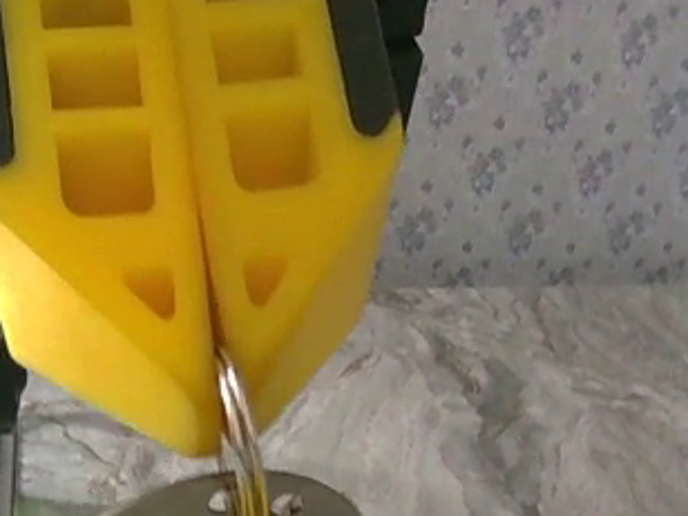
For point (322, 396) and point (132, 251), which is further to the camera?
point (322, 396)

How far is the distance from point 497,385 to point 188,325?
2.081 ft

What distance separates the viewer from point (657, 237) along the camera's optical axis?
3.128ft

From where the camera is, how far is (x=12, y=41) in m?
0.10

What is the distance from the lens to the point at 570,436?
660mm

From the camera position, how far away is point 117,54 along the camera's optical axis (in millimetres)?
100

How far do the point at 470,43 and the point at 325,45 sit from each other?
70.1 centimetres

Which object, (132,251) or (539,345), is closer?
(132,251)

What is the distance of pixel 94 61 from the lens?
0.326 ft

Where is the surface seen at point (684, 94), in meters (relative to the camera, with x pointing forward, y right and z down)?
(0.871, 0.320, -0.153)

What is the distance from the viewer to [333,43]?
10.6 centimetres

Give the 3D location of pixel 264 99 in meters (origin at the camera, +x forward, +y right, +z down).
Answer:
(0.101, -0.009, -0.018)

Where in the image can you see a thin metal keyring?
[235,398]

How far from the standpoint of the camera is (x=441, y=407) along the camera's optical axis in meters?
0.66

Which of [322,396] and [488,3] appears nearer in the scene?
[322,396]

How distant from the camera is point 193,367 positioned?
0.09 m

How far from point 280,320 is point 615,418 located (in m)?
0.64
